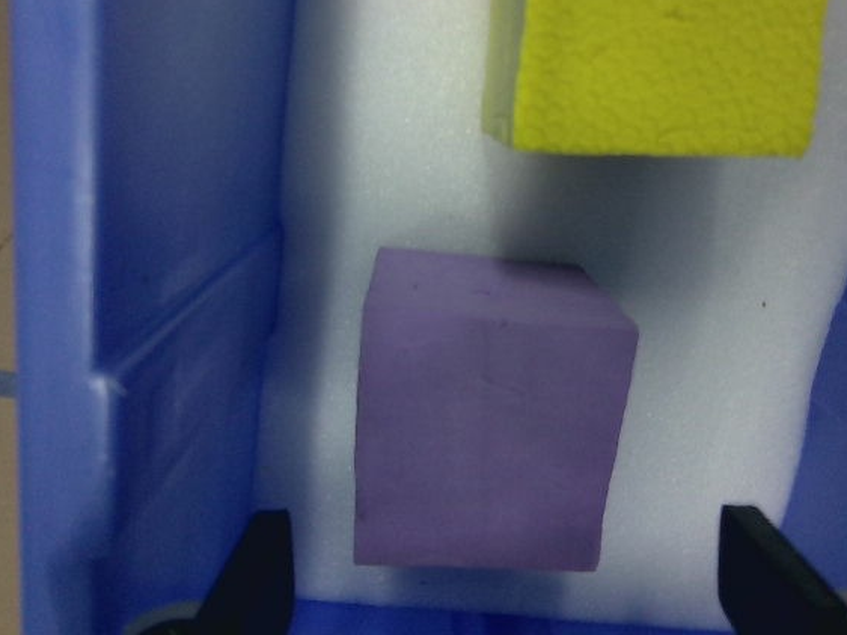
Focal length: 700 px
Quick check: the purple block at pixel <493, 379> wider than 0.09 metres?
No
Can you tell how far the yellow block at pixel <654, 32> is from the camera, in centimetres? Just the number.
13.0
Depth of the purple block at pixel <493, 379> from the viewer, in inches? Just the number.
5.8
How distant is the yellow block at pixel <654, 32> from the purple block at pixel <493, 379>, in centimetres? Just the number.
7.6
